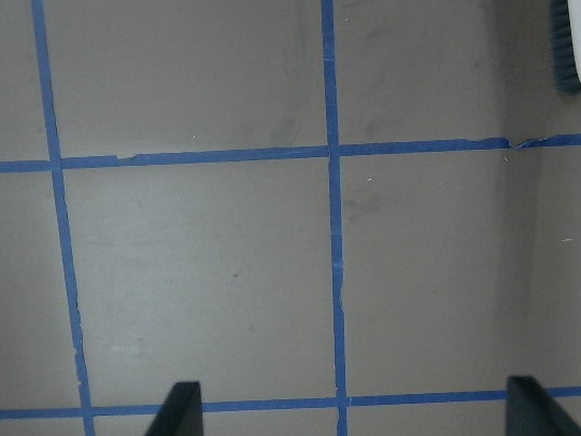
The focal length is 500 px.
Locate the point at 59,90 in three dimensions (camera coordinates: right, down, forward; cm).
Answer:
(-19.8, -10.9, 43.7)

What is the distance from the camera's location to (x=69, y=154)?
448 mm

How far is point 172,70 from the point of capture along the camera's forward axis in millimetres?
428

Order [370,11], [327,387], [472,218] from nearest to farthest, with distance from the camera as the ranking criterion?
[370,11]
[472,218]
[327,387]

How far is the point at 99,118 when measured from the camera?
440 mm

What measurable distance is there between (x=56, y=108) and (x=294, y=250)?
241 millimetres

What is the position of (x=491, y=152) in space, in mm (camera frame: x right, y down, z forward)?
(176, -58, 427)

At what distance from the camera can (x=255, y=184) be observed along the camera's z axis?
1.458 feet

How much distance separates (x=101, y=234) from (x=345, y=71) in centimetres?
26.2

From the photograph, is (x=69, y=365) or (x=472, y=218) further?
(x=69, y=365)

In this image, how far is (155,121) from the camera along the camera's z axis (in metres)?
0.438

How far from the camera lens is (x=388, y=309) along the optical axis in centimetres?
46.1

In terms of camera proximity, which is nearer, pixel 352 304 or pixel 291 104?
pixel 291 104

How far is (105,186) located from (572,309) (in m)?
0.442

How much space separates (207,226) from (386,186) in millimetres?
165

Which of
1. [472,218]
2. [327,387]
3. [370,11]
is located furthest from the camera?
[327,387]

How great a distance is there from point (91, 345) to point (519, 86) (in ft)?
1.490

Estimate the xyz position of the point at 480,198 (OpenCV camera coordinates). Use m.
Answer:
(0.170, -0.017, 0.436)

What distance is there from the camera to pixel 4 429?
0.507 metres

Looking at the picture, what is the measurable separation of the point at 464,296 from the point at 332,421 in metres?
0.176

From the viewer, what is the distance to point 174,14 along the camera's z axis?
419 mm

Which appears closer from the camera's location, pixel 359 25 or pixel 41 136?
pixel 359 25

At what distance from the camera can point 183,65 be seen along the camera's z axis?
0.427 meters
